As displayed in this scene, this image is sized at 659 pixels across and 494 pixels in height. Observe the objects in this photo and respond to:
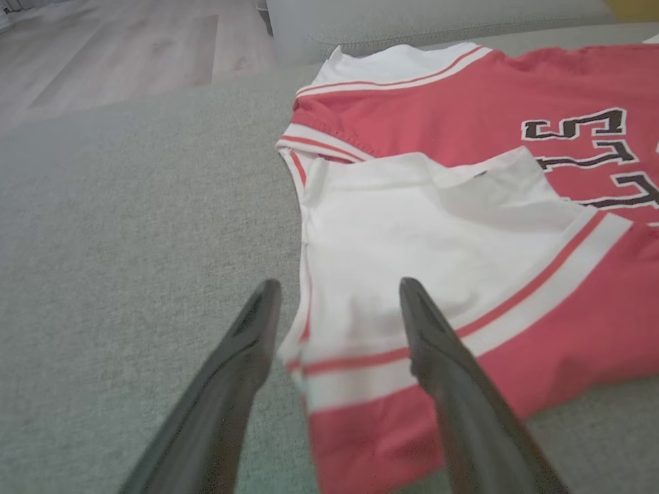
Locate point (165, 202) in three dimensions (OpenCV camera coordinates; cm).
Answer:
(-9.6, -2.6, 19.8)

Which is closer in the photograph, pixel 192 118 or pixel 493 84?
pixel 493 84

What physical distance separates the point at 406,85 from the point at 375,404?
223mm

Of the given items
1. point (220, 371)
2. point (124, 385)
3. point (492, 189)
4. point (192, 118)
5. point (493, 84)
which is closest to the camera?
point (220, 371)

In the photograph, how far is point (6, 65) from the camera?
66.58 inches

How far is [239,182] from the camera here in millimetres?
203

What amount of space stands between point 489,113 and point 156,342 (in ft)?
0.760

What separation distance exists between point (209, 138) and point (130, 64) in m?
1.630

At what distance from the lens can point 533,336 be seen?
0.118 metres

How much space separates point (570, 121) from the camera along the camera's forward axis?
0.672ft

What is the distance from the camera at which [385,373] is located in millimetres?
118

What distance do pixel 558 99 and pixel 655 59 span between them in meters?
0.123

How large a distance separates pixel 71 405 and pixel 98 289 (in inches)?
2.17

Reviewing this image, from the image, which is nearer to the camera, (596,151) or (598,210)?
(598,210)

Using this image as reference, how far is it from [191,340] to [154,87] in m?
1.433

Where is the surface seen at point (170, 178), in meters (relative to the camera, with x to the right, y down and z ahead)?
(-0.100, -0.043, 0.214)

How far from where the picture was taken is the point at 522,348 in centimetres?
11.6

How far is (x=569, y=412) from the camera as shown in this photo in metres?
0.111

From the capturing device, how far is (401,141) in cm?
20.4

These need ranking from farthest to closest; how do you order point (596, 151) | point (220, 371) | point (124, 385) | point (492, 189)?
point (596, 151) > point (492, 189) > point (124, 385) > point (220, 371)

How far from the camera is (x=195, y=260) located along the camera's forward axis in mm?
166

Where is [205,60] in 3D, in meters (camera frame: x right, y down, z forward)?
(-0.516, -0.777, 1.425)

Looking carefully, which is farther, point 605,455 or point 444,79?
point 444,79
